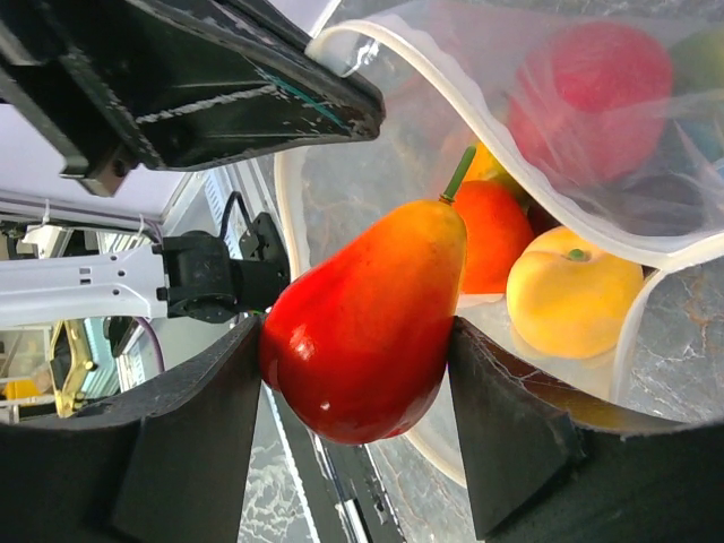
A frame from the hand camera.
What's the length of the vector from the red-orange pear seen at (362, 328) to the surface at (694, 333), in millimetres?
~250 millimetres
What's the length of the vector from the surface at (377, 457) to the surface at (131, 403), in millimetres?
~384 millimetres
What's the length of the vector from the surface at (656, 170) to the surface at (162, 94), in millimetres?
~278 millimetres
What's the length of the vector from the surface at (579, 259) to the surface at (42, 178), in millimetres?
~715 millimetres
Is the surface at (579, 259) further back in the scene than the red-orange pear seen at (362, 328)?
Yep
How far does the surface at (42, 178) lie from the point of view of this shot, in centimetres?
62.7 centimetres, roughly.
